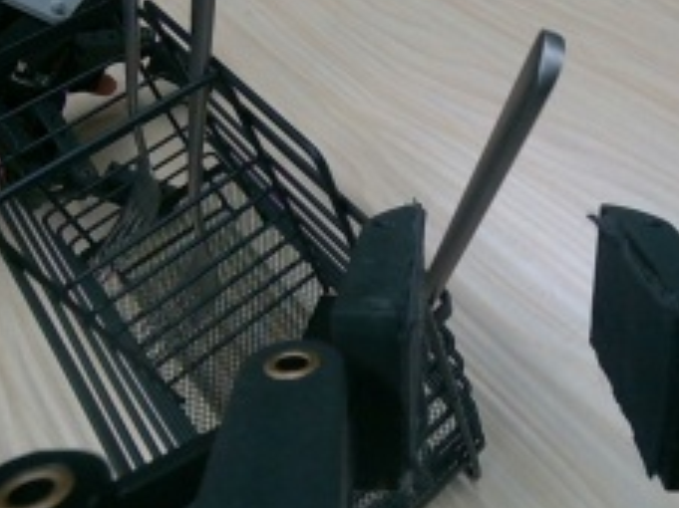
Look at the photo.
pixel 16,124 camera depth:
0.338 meters
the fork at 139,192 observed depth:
0.334 meters
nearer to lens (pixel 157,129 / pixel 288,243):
Pixel 288,243
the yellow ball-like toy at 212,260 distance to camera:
No yellow ball-like toy in view
